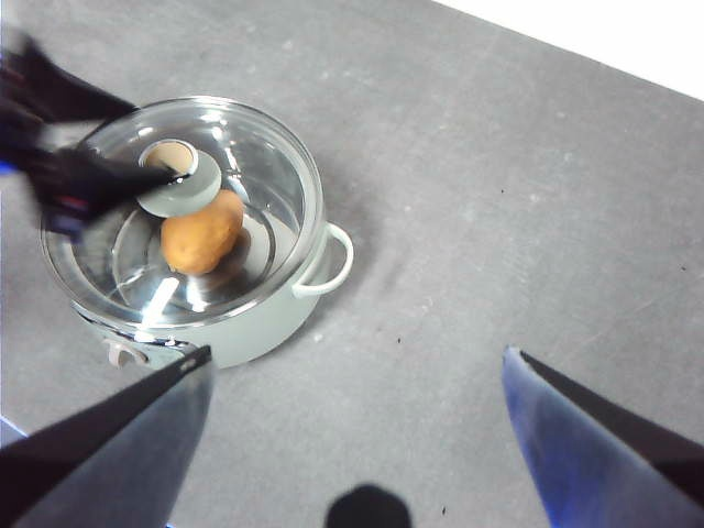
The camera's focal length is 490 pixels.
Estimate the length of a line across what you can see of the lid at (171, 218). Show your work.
True size ≈ 23.4 cm
Edge pixels: (54, 271), (310, 156)
Apparent size = √((310 - 54)² + (271 - 156)²) = 281 px
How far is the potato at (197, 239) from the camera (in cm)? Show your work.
True size ≈ 8.1 cm
Edge pixels: (165, 257), (242, 216)
Apparent size = √((242 - 165)² + (257 - 216)²) = 87 px
Depth = focal length × true size / apparent size = 490 × 8.1 / 87 = 45.6 cm
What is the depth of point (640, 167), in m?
0.643
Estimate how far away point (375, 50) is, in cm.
72.7
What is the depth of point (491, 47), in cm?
73.6
